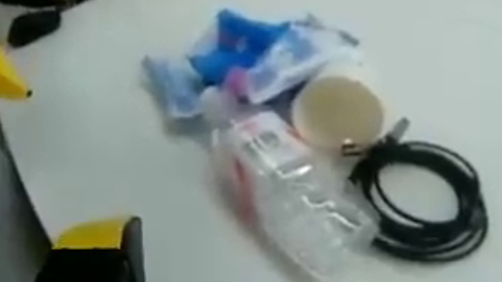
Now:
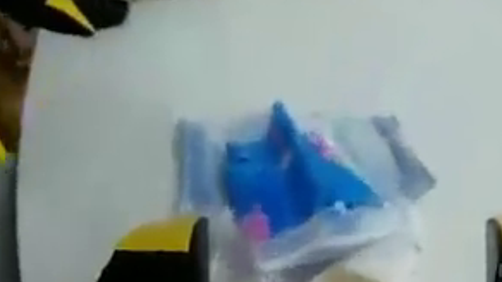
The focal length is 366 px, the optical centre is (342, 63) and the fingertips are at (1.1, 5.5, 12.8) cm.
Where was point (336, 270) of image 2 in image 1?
[310, 86]
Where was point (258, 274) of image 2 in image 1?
[254, 106]
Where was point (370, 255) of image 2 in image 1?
[330, 66]
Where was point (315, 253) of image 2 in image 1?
[290, 79]
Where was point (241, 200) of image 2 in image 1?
[217, 75]
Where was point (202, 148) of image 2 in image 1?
[169, 74]
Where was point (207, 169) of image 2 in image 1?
[178, 85]
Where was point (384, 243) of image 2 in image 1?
[337, 58]
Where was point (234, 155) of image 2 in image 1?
[199, 61]
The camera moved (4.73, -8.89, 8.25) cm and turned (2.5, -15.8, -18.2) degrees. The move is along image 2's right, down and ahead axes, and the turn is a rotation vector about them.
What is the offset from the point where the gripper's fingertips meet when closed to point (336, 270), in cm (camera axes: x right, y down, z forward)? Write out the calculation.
Match in image 1: (310, 86)
Lens distortion: too large to triangulate
Depth ≈ 18.8 cm
Right of the camera ≈ -0.4 cm
Down from the camera ≈ 12.1 cm
From the fingertips = (right, down, depth) - fingertips = (-0.4, 12.1, 18.8) - (1.1, 5.5, 12.8) = (-1.5, 6.6, 6.0) cm
Would the fingertips close on that exact spot? no
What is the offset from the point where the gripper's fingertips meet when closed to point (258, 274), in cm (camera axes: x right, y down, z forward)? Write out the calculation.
Match in image 1: (254, 106)
Lens distortion: too large to triangulate
Depth ≈ 18.4 cm
Right of the camera ≈ -4.9 cm
Down from the camera ≈ 12.3 cm
From the fingertips = (right, down, depth) - fingertips = (-4.9, 12.3, 18.4) - (1.1, 5.5, 12.8) = (-6.0, 6.8, 5.6) cm
Would the fingertips close on that exact spot? no
